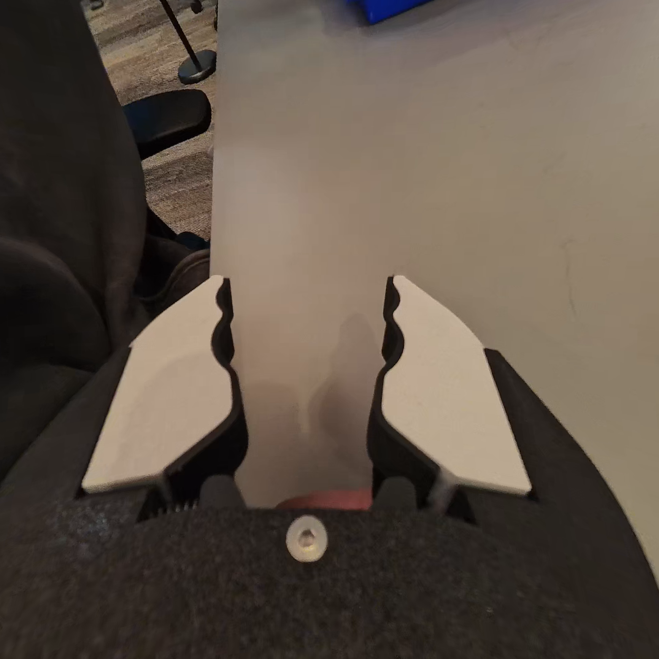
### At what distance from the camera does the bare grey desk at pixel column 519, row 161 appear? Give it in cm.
roughly 21.0 cm

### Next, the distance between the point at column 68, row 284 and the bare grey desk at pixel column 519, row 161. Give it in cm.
roughly 30.3 cm

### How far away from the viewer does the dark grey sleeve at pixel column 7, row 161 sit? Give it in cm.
roughly 19.4 cm

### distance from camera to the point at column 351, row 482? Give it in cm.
roughly 16.8 cm

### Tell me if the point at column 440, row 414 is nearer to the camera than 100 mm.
yes

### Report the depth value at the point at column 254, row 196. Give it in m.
roughly 0.251 m

